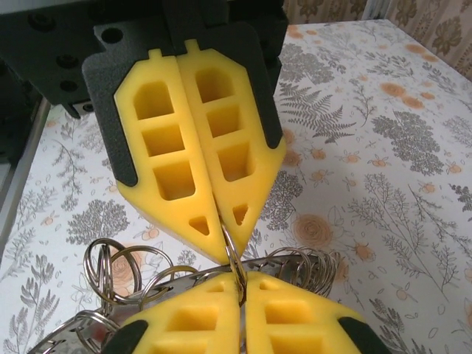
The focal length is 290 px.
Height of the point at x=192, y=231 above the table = 19 cm.
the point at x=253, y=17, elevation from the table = 22 cm.
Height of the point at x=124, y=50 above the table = 23 cm.
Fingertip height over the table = 17 cm.
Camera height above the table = 27 cm.
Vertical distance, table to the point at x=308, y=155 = 0 cm.
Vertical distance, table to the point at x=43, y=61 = 22 cm.
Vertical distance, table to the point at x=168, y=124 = 21 cm.
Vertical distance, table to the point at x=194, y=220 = 19 cm.
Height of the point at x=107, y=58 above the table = 23 cm.
